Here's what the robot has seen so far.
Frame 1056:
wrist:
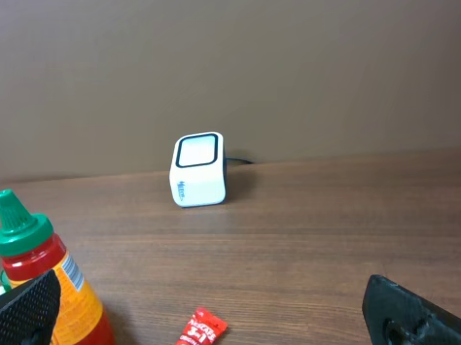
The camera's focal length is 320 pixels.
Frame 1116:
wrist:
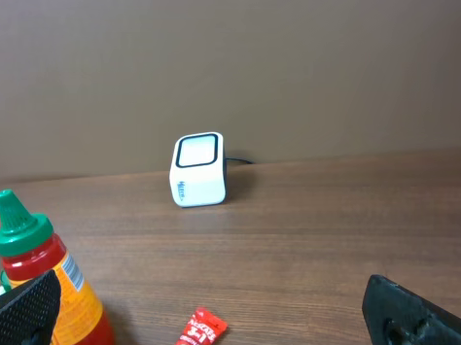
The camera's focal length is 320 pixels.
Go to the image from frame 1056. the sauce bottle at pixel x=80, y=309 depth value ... 25.6 centimetres.
